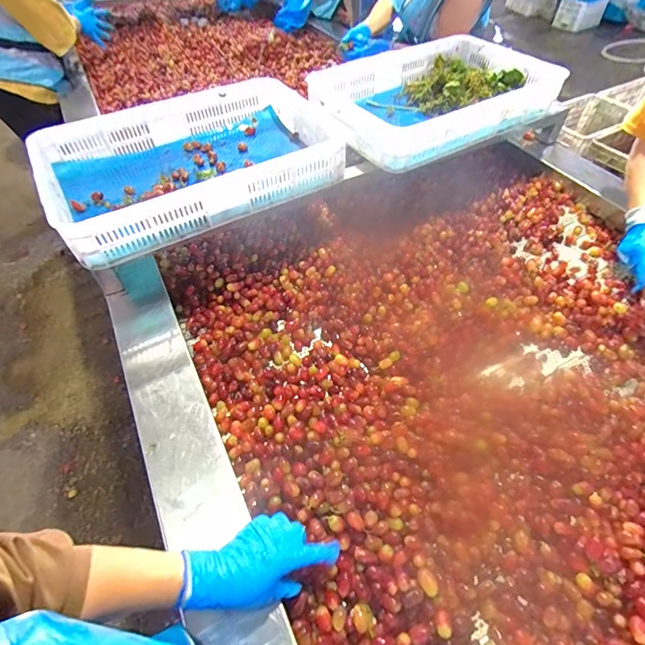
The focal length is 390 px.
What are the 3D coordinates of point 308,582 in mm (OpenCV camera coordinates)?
(-19, 360, 547)

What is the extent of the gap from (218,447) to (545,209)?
1030mm

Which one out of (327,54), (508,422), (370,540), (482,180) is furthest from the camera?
(327,54)

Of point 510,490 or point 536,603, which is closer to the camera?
point 536,603

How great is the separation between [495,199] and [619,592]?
2.989ft

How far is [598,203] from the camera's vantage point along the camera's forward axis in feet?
3.561

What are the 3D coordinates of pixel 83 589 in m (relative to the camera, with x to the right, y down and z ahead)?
(-0.227, 0.254, 0.376)

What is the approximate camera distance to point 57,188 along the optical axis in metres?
0.844

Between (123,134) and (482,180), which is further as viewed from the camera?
(482,180)

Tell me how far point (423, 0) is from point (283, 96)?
0.746m

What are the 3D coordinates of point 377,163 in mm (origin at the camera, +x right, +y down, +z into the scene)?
(132, -385, 955)

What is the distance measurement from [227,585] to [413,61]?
1.428 m

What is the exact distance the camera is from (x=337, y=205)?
1.087 m

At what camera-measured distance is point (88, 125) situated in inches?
35.63

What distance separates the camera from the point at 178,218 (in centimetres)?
75.2

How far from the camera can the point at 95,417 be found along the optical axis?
1.568m

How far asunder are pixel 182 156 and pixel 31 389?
1313 millimetres

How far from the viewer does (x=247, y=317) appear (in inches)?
33.38

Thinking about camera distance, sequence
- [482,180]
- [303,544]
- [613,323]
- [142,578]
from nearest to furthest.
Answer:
[142,578] → [303,544] → [613,323] → [482,180]

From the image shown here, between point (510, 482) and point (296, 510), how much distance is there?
1.135 ft

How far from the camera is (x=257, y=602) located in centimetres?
49.0

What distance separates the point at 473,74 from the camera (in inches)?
43.68

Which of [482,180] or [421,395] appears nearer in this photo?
[421,395]
